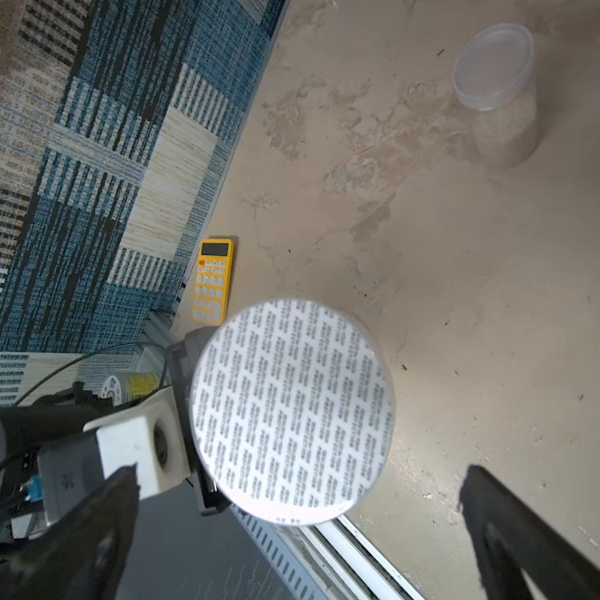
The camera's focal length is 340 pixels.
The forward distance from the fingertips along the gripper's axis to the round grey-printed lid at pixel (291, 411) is 0.036 meters.
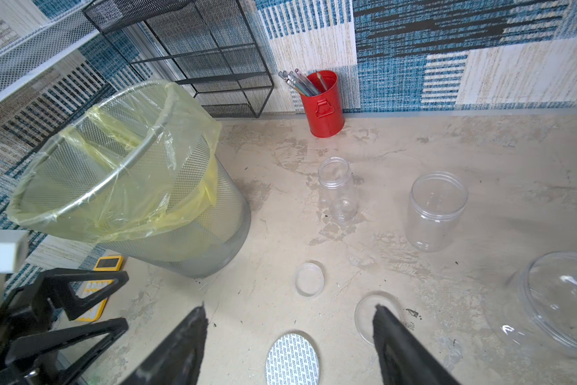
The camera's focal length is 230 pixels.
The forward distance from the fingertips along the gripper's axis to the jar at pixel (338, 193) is 0.276 meters.
